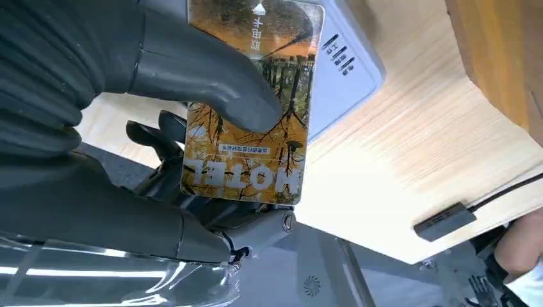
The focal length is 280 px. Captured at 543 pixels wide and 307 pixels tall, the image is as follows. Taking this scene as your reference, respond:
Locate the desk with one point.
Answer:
(410,160)

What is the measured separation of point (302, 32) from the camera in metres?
0.115

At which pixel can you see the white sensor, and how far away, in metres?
[342,71], 0.144 metres

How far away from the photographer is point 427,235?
44.9 centimetres

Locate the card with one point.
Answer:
(256, 142)

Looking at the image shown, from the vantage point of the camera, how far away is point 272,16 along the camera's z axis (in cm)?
11.4
